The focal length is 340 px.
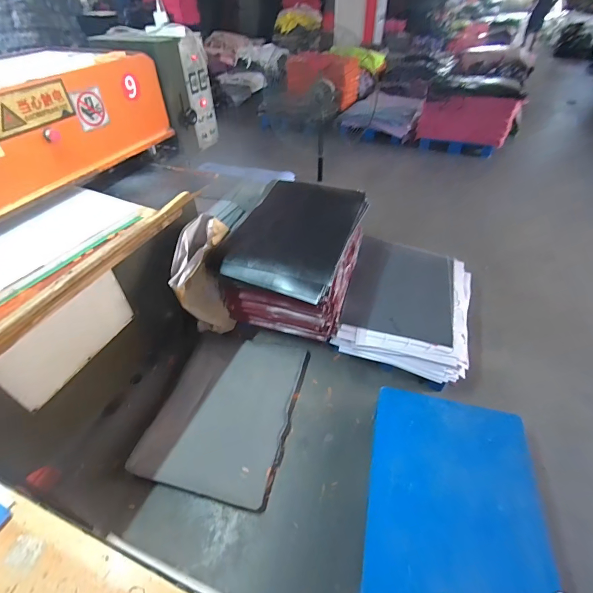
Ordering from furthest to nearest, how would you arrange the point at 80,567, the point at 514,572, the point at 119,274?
the point at 119,274 → the point at 514,572 → the point at 80,567

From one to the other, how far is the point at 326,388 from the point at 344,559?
0.753 metres

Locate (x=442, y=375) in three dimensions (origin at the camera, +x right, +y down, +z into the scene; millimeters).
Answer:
(716, 388, 1663)

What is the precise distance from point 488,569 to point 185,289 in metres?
1.564

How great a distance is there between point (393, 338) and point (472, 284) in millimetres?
788

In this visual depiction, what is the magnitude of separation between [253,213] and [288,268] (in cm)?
42.6

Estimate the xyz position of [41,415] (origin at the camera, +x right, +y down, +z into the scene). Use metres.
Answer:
(-1.016, 0.473, 1.348)

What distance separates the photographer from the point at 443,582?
3.522 ft

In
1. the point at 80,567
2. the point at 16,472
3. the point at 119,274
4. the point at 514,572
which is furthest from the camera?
the point at 119,274

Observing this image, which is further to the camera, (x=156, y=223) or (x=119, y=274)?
(x=119, y=274)

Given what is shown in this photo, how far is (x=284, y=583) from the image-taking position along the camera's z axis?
3.913ft

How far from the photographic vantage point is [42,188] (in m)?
1.129

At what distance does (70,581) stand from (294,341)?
1.426 meters

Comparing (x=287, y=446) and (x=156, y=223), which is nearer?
(x=156, y=223)

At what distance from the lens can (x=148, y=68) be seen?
135.2 cm

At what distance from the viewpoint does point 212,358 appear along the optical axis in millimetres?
2008

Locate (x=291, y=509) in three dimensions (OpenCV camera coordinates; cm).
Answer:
(-2.1, 84.7, 134.8)

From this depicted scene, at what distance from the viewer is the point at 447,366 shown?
1655 millimetres

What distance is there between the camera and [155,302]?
1836mm

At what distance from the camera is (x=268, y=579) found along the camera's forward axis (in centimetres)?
120.9

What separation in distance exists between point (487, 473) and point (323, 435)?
2.217 feet

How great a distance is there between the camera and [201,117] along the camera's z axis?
171.1 centimetres

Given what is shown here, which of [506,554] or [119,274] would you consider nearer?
[506,554]
